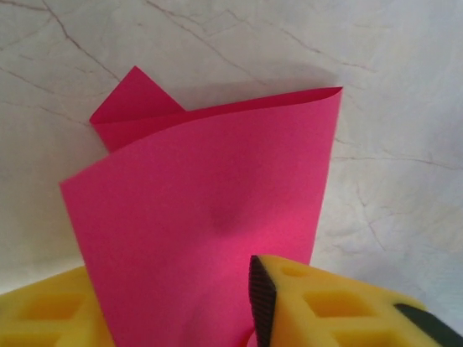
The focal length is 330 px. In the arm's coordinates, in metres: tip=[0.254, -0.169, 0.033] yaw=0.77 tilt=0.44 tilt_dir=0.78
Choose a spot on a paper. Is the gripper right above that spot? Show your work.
Paper: pixel (199, 191)
Going straight down, the gripper lands at: (192, 271)
Error right in the image: about 0.005 m
Error up in the image: about 0.023 m
Image right, in the arm's axes = (cos(yaw), sin(yaw)) = (cos(0.77), sin(0.77)) = (0.718, 0.696)
Image up, in the arm's axes = (-sin(yaw), cos(yaw)) = (-0.696, 0.718)
Move = error right * image right + error up * image up = 0.005 * (0.718, 0.696) + 0.023 * (-0.696, 0.718) = (-0.012, 0.020) m
Goal = tip + move = (0.254, -0.169) + (-0.012, 0.020) = (0.242, -0.149) m
Length of the move = sqrt((-0.012)^2 + 0.020^2) = 0.023 m
Lined up (within 0.02 m)? 0.023 >= 0.02, so no
